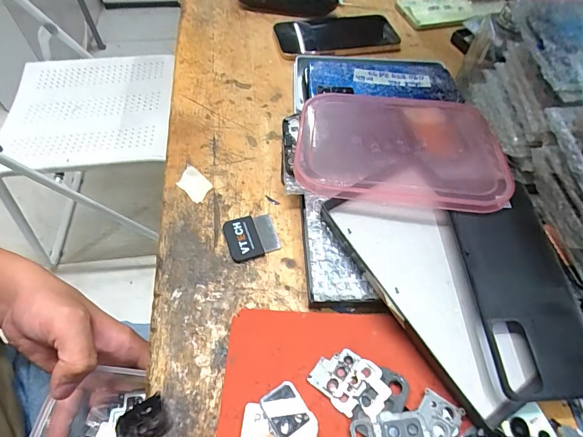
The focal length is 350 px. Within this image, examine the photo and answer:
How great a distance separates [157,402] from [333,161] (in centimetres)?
21.2

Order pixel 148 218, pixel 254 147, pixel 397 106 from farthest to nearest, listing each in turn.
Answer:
1. pixel 148 218
2. pixel 254 147
3. pixel 397 106

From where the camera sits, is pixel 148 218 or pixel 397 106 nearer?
pixel 397 106

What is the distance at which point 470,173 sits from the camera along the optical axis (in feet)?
0.922

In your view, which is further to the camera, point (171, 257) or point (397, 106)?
point (397, 106)

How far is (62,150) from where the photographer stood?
27.46 inches

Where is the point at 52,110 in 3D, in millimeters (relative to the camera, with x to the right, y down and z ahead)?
(-523, -236, 770)

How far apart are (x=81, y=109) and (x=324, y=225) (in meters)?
0.736

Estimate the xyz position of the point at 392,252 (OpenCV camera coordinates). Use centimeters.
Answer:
(7.5, 2.5, 26.2)

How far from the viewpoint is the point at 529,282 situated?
0.778ft

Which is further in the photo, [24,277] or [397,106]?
[397,106]

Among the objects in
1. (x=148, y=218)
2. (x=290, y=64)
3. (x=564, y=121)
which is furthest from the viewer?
(x=148, y=218)

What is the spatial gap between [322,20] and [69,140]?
0.569 meters

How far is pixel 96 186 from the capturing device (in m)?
1.167

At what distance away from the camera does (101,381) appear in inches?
11.78

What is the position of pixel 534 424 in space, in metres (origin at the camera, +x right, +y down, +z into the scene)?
(0.146, 0.123, 0.211)

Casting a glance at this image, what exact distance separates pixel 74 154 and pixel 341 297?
669mm

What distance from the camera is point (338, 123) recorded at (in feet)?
1.008

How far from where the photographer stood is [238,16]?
46.9cm

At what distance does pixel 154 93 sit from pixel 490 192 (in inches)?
29.38

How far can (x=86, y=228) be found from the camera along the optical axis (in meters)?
1.043

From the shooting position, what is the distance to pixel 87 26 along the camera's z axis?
1.355 metres

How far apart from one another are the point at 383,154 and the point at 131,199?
3.513ft
